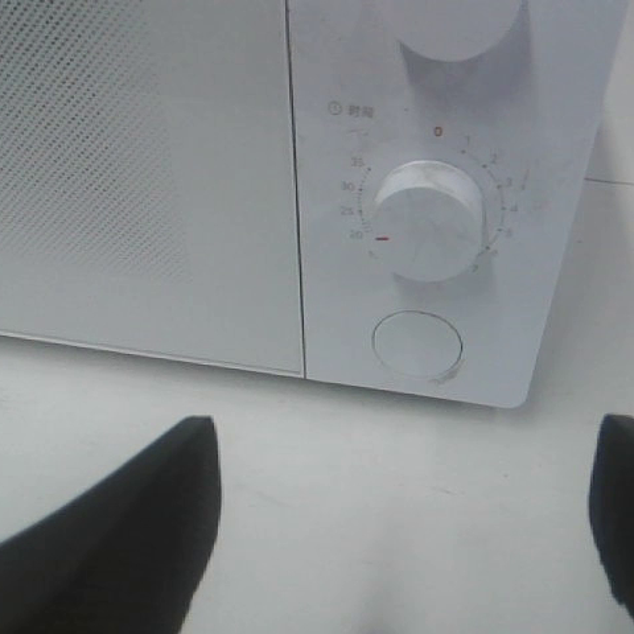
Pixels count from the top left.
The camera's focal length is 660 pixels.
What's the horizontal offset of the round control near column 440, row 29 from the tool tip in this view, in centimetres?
That's 1.1 cm to the right.

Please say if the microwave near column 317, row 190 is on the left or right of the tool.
The microwave near column 317, row 190? left.

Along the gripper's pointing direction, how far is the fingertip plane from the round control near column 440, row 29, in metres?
0.084 m or so.

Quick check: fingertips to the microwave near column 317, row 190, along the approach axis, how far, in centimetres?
About 12.3 cm along the axis.

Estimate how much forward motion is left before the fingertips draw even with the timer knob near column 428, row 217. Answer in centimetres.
Looks like 9.9 cm.

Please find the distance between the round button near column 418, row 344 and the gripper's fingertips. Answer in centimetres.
14.1 cm in a straight line.

